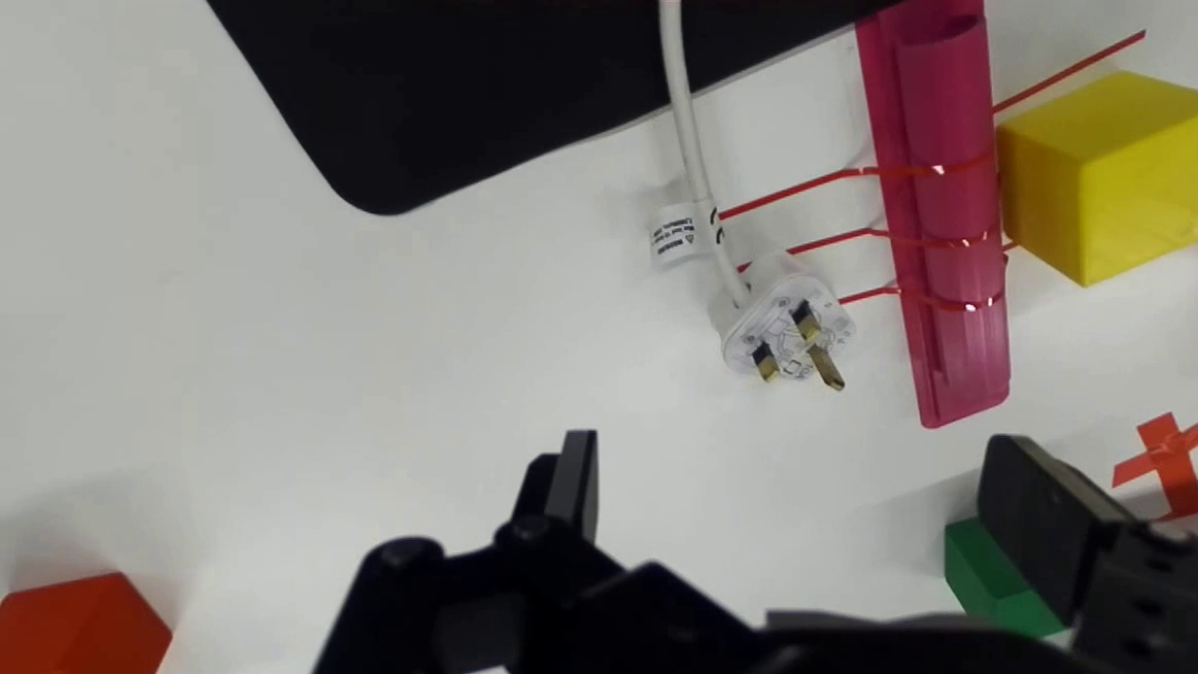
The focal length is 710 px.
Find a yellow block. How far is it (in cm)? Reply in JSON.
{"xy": [1118, 175], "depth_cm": 22.6}
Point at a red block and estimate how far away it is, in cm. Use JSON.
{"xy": [77, 661], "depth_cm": 28.5}
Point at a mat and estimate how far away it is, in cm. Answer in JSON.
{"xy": [433, 94], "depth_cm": 22.6}
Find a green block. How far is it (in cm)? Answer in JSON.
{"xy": [994, 581], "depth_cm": 36.2}
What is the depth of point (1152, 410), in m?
0.364
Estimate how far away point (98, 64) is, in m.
0.210
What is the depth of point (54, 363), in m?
0.259
